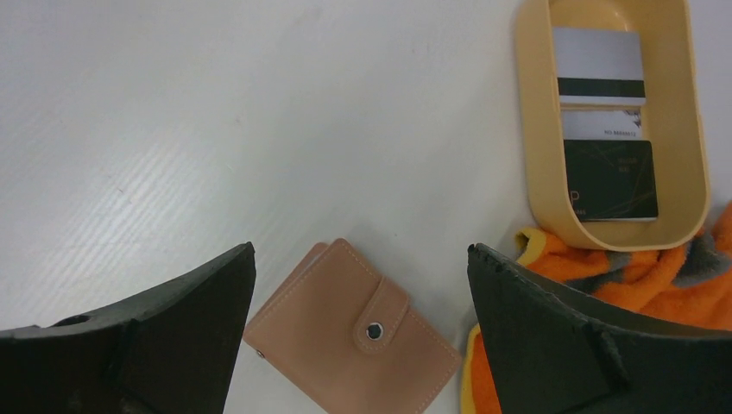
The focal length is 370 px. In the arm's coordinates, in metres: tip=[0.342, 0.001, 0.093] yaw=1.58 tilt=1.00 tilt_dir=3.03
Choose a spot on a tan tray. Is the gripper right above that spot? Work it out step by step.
Tan tray: pixel (528, 129)
Spot straight below the gripper: (340, 249)
Gap right in the picture: about 0.124 m
Gap up in the picture: about 0.078 m
Picture right, in the arm's axes = (cos(yaw), sin(yaw)) = (cos(1.58), sin(1.58)) = (-0.009, 1.000)
Picture up, in the arm's axes = (-sin(yaw), cos(yaw)) = (-1.000, -0.009)
Move = gap right * picture right + gap up * picture up = 0.124 * (-0.009, 1.000) + 0.078 * (-1.000, -0.009) = (-0.079, 0.123) m
Target = tip + move = (0.342, 0.001) + (-0.079, 0.123) = (0.263, 0.124) m
Distance to move = sqrt((-0.079)^2 + 0.123^2) = 0.146 m
Lined up (within 0.02 m)? 0.146 >= 0.02, so no
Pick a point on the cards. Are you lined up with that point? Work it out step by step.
Cards: pixel (611, 179)
Spot straight below the gripper: (340, 249)
Gap right in the picture: about 0.184 m
Gap up in the picture: about 0.046 m
Picture right, in the arm's axes = (cos(yaw), sin(yaw)) = (cos(1.58), sin(1.58)) = (-0.009, 1.000)
Picture up, in the arm's axes = (-sin(yaw), cos(yaw)) = (-1.000, -0.009)
Move = gap right * picture right + gap up * picture up = 0.184 * (-0.009, 1.000) + 0.046 * (-1.000, -0.009) = (-0.048, 0.184) m
Target = tip + move = (0.342, 0.001) + (-0.048, 0.184) = (0.294, 0.185) m
Distance to move = sqrt((-0.048)^2 + 0.184^2) = 0.190 m
Lined up (within 0.02 m)? 0.190 >= 0.02, so no
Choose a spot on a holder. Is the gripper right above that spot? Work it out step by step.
Holder: pixel (354, 341)
Spot straight below the gripper: (340, 249)
Gap right in the picture: about 0.008 m
Gap up in the picture: about -0.050 m
Picture right, in the arm's axes = (cos(yaw), sin(yaw)) = (cos(1.58), sin(1.58)) = (-0.009, 1.000)
Picture up, in the arm's axes = (-sin(yaw), cos(yaw)) = (-1.000, -0.009)
Move = gap right * picture right + gap up * picture up = 0.008 * (-0.009, 1.000) + (-0.050) * (-1.000, -0.009) = (0.050, 0.008) m
Target = tip + move = (0.342, 0.001) + (0.050, 0.008) = (0.392, 0.009) m
Distance to move = sqrt(0.050^2 + 0.008^2) = 0.051 m
Lined up (within 0.02 m)? 0.051 >= 0.02, so no
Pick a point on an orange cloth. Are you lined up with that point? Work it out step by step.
Orange cloth: pixel (665, 289)
Spot straight below the gripper: (340, 249)
Gap right in the picture: about 0.191 m
Gap up in the picture: about -0.024 m
Picture right, in the arm's axes = (cos(yaw), sin(yaw)) = (cos(1.58), sin(1.58)) = (-0.009, 1.000)
Picture up, in the arm's axes = (-sin(yaw), cos(yaw)) = (-1.000, -0.009)
Move = gap right * picture right + gap up * picture up = 0.191 * (-0.009, 1.000) + (-0.024) * (-1.000, -0.009) = (0.022, 0.191) m
Target = tip + move = (0.342, 0.001) + (0.022, 0.191) = (0.364, 0.192) m
Distance to move = sqrt(0.022^2 + 0.191^2) = 0.192 m
Lined up (within 0.02 m)? 0.192 >= 0.02, so no
